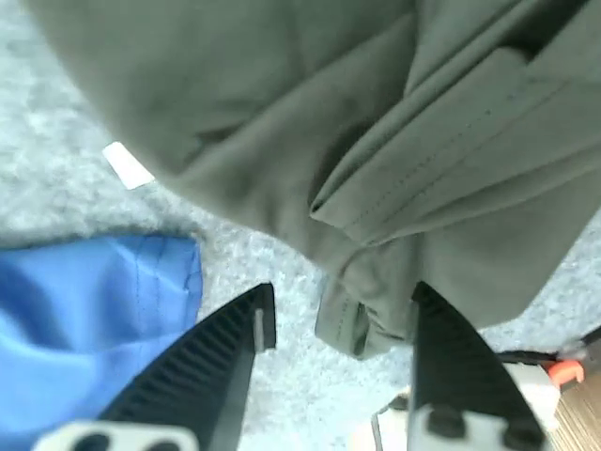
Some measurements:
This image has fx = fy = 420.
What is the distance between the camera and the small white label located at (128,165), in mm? 138
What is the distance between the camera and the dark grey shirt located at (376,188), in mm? 129
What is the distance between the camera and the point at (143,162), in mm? 132
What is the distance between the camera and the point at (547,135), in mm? 101
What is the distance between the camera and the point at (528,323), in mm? 220
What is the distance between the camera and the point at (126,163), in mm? 137
